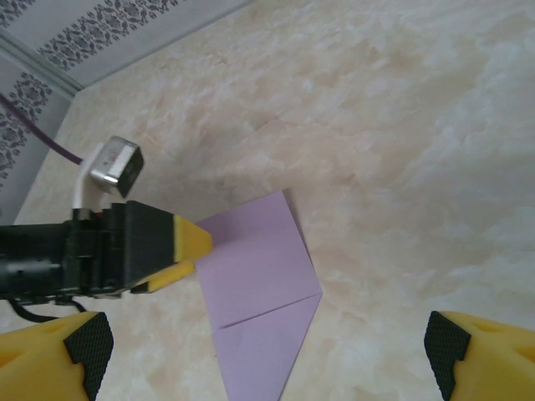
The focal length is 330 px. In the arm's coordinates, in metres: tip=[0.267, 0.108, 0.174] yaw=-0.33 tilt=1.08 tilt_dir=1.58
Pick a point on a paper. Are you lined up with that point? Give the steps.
Paper: at (261, 287)
Going straight down, the gripper lands at: (402, 365)
Offset right in the picture: about -0.109 m
Offset up in the picture: about 0.068 m
Picture right, in the arm's axes = (cos(yaw), sin(yaw)) = (cos(-0.33), sin(-0.33)) = (0.946, -0.324)
Picture up, in the arm's axes = (-sin(yaw), cos(yaw)) = (0.324, 0.946)
Move = offset right * picture right + offset up * picture up = -0.109 * (0.946, -0.324) + 0.068 * (0.324, 0.946) = (-0.081, 0.100) m
New position = tip + move = (0.267, 0.108) + (-0.081, 0.100) = (0.186, 0.208) m
Length of the move = sqrt((-0.081)^2 + 0.100^2) = 0.129 m
Lined up (within 0.02 m)? 0.129 >= 0.02, so no
